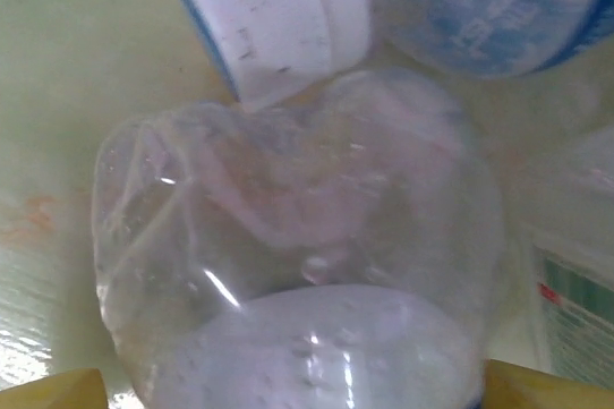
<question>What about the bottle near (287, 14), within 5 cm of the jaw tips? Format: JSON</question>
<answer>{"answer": false}</answer>
